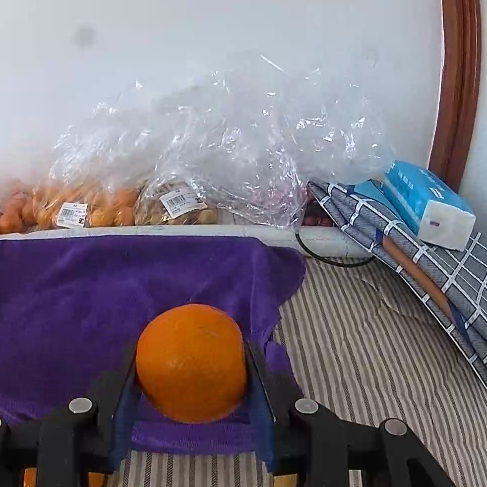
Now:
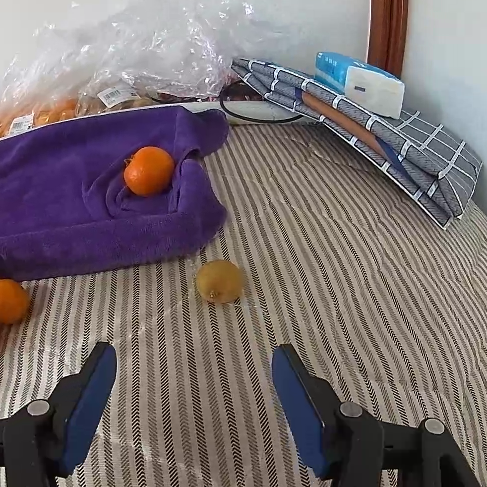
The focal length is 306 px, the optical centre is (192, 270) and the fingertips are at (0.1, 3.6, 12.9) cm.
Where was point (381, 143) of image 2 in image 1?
[452, 307]
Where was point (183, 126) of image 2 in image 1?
[258, 269]
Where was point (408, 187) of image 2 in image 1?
[466, 350]
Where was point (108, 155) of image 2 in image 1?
[175, 288]
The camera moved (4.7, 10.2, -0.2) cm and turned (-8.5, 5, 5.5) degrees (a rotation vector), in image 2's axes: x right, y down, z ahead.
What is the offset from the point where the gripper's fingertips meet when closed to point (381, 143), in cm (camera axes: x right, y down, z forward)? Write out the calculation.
In image 1: (452, 307)
Lens distortion: too large to triangulate
Estimated depth ≈ 23.4 cm
Right of the camera ≈ 18.1 cm
Down from the camera ≈ -12.2 cm
From the fingertips = (right, down, depth) - fingertips = (18.1, -12.2, 23.4) - (0.1, 3.6, 12.9) = (18.0, -15.8, 10.5) cm
If I closed now, would that point be between the fingertips? no
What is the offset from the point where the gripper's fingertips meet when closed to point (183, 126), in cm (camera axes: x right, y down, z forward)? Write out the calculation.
In image 1: (258, 269)
Lens distortion: too large to triangulate
Estimated depth ≈ 27.8 cm
Right of the camera ≈ -0.9 cm
Down from the camera ≈ -14.2 cm
From the fingertips = (right, down, depth) - fingertips = (-0.9, -14.2, 27.8) - (0.1, 3.6, 12.9) = (-1.0, -17.8, 14.9) cm
If I closed now, would that point be between the fingertips? no
